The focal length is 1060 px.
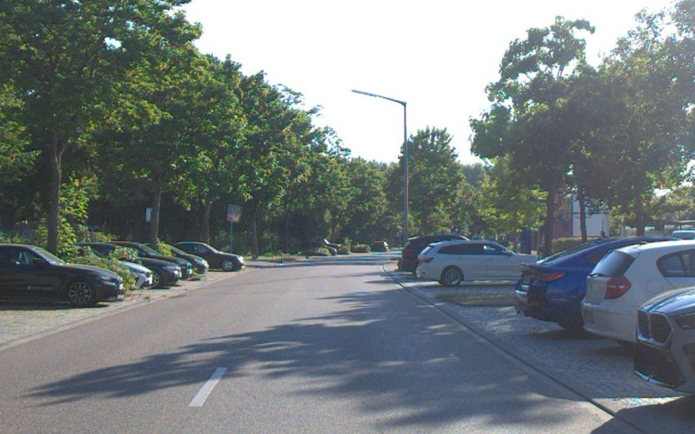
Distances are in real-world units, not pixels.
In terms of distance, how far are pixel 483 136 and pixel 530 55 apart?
2.21m

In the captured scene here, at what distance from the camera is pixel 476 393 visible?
418 inches

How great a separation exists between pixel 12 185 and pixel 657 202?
2757 cm

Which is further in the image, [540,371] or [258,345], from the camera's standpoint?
[258,345]

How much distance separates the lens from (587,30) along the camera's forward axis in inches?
1034

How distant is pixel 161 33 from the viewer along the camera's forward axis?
28.4m

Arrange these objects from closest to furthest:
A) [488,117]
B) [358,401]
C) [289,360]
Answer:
[358,401] → [289,360] → [488,117]

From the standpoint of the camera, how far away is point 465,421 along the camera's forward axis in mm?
8943

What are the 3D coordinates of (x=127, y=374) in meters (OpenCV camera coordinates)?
(-2.57, 1.76, 12.38)

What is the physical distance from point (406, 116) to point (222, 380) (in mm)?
43251

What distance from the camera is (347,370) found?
41.0 feet

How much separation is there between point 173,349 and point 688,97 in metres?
16.7

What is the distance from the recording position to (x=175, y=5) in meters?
30.8

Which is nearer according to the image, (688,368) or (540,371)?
(688,368)

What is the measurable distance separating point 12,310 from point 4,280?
1.08 m

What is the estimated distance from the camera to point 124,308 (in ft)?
89.5

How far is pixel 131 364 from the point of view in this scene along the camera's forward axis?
1347cm

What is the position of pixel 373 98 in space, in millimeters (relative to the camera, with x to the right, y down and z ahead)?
(1315, -5752, 53893)

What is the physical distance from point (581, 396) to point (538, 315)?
5529mm

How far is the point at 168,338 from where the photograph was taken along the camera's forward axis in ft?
55.9

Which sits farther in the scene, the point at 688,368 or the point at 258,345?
the point at 258,345

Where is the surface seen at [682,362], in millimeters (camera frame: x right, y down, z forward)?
(2798, 1163, 8780)

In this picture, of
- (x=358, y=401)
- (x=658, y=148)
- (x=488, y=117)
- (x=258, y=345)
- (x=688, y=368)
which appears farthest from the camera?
(x=658, y=148)
